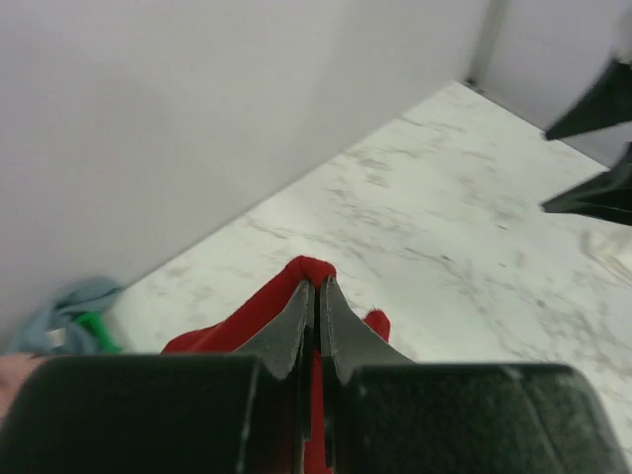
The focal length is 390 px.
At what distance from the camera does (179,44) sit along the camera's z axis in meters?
0.465

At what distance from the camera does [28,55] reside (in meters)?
0.377

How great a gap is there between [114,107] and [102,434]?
0.521m

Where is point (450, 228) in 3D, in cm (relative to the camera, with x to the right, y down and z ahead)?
(23.7, -1.8, 71.0)

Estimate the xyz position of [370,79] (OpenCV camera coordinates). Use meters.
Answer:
(0.094, -0.304, 0.739)

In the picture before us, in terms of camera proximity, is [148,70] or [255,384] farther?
[148,70]

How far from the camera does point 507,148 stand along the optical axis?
0.813 metres

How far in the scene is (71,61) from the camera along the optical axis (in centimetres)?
40.3

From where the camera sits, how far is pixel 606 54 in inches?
28.55

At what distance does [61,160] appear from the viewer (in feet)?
1.519

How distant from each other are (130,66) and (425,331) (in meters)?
0.541

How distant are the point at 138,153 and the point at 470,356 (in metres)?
0.561

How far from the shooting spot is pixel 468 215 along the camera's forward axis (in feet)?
2.374

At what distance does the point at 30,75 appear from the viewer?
1.274 ft

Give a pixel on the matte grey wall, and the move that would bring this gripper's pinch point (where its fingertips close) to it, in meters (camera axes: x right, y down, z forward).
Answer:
(197, 118), offset (-0.175, -0.189, 0.401)

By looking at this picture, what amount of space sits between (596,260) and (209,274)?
670 mm

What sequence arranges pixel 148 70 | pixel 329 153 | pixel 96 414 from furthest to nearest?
pixel 329 153 > pixel 148 70 > pixel 96 414

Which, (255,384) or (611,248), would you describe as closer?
(255,384)
